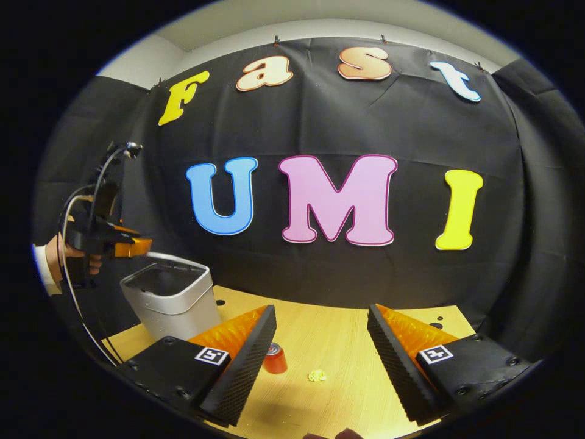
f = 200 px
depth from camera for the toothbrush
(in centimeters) I'd need a view that shows the toothbrush, and this one doesn't.
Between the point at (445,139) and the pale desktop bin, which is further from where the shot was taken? the point at (445,139)
